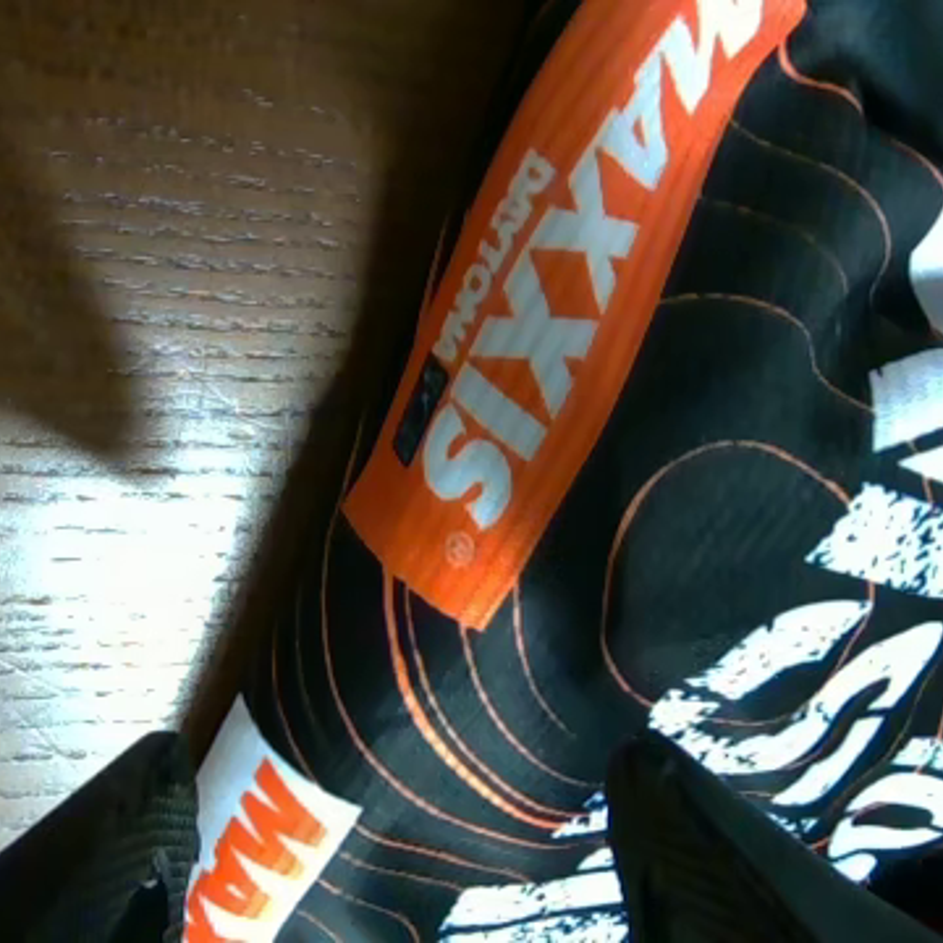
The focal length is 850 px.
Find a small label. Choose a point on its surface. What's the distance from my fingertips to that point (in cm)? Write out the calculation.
Where the fingertips would meet: at (397, 775), depth ≈ 9.5 cm
Small label: at (535, 323), depth ≈ 8.4 cm
Forward = object depth - fingertip depth = 8.4 - 9.5 = -1.1 cm
Right of the fingertips ≈ 1.4 cm
Down from the fingertips ≈ -4.9 cm
Distance = sqrt(forward^2 + right^2 + down^2) = sqrt((-1.1)^2 + 1.4^2 + (-4.9)^2) = 5.2 cm
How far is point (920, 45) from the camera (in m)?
0.103
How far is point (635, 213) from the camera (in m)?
0.084
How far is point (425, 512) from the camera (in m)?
0.092
